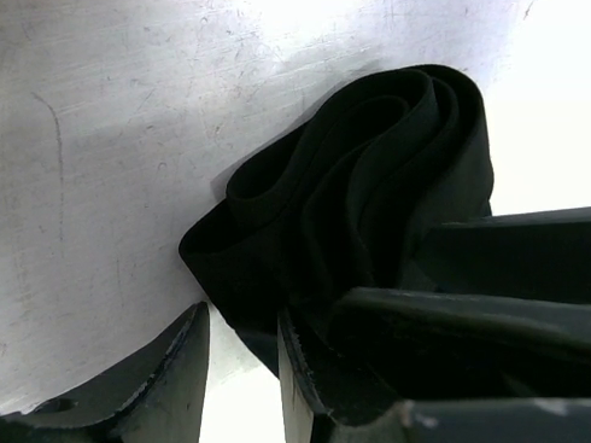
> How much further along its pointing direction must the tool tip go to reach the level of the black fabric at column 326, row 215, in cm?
0.9 cm.
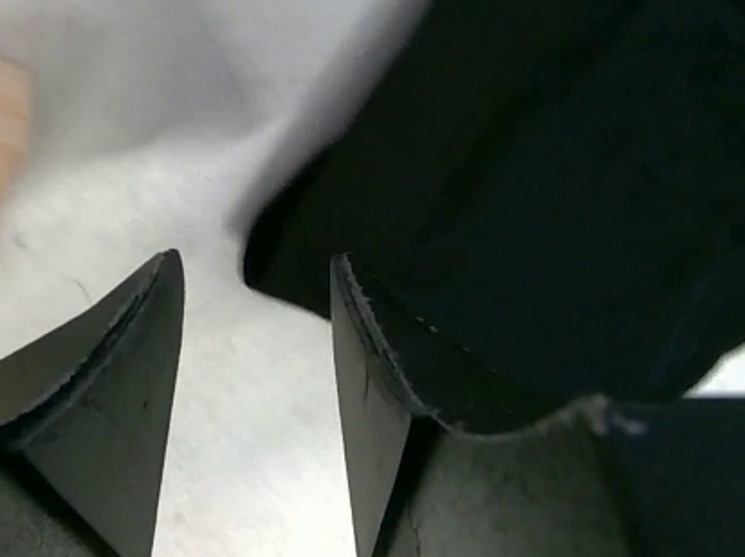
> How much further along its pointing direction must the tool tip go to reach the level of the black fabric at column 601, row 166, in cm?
6.6 cm.
